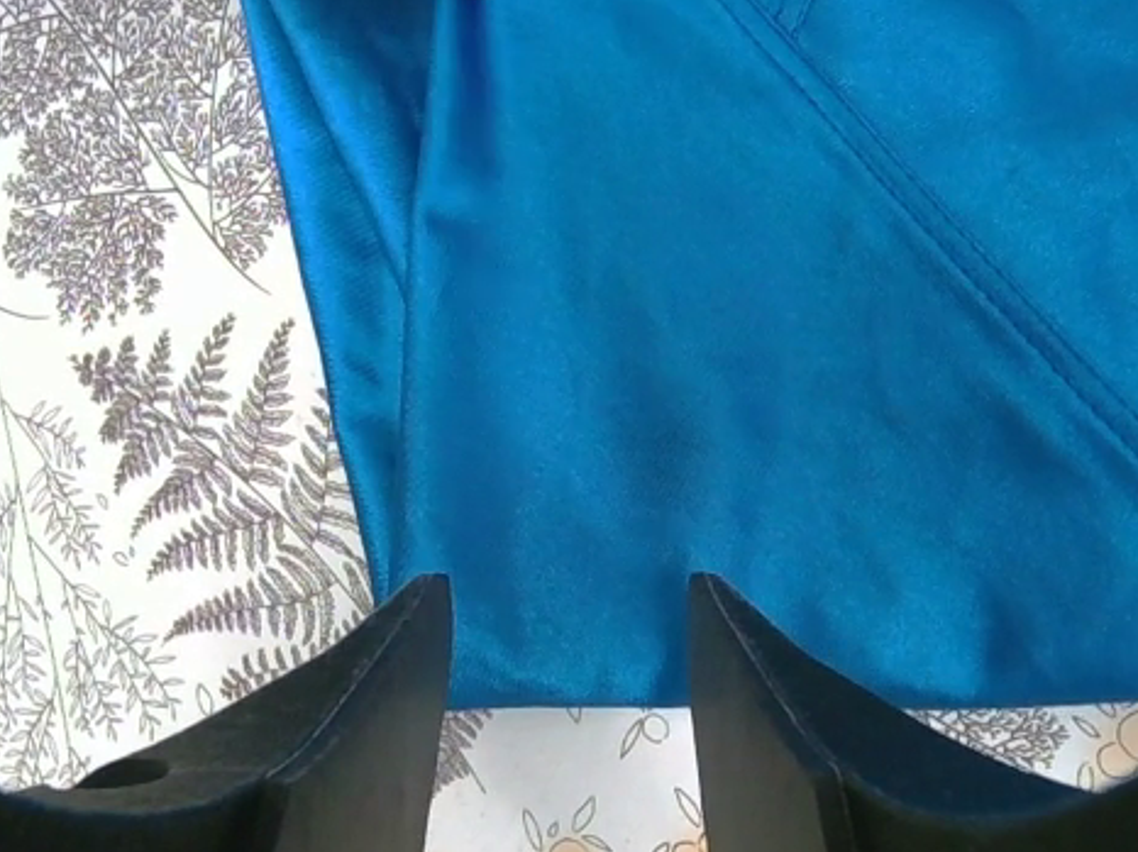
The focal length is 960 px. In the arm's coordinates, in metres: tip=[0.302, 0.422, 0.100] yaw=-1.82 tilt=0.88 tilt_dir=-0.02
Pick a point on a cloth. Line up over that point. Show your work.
Cloth: pixel (858, 250)
Going straight down, the gripper lands at: (656, 551)
Gap right in the picture ≈ 0.044 m
Gap up in the picture ≈ 0.067 m
Picture right, in the arm's axes = (cos(yaw), sin(yaw)) = (cos(-1.82), sin(-1.82)) = (-0.247, -0.969)
Picture up, in the arm's axes = (-sin(yaw), cos(yaw)) = (0.969, -0.247)
Move = gap right × picture right + gap up × picture up = 0.044 × (-0.247, -0.969) + 0.067 × (0.969, -0.247) = (0.054, -0.059) m
New position = tip + move = (0.302, 0.422) + (0.054, -0.059) = (0.356, 0.363) m
Distance to move = √(0.054² + (-0.059)²) = 0.080 m
Lined up already (within 0.02 m)? 0.080 ≥ 0.02, so no
